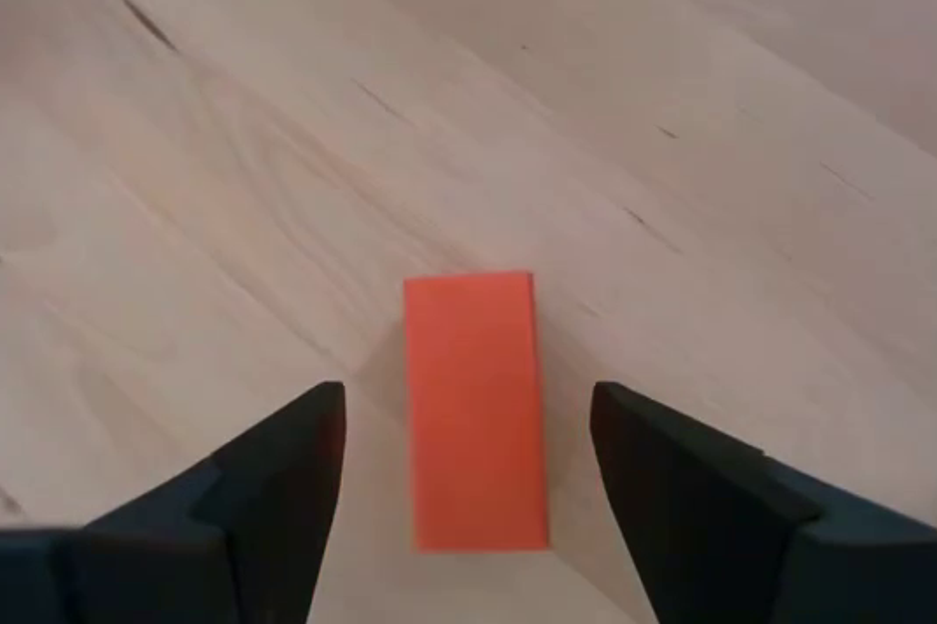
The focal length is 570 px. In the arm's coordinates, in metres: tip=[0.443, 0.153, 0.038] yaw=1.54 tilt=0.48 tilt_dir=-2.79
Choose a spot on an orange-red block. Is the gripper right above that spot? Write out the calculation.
Orange-red block: pixel (480, 491)
Going straight down, the gripper lands at: (485, 394)
Offset right in the image: about -0.001 m
Offset up in the image: about -0.021 m
Image right, in the arm's axes = (cos(yaw), sin(yaw)) = (cos(1.54), sin(1.54)) = (0.031, 1.000)
Image up, in the arm's axes = (-sin(yaw), cos(yaw)) = (-1.000, 0.031)
Move = offset right * image right + offset up * image up = -0.001 * (0.031, 1.000) + (-0.021) * (-1.000, 0.031) = (0.021, -0.002) m
Goal = tip + move = (0.443, 0.153) + (0.021, -0.002) = (0.464, 0.151) m
Distance to move = sqrt(0.021^2 + (-0.002)^2) = 0.021 m
Lined up (within 0.02 m)? 0.021 >= 0.02, so no
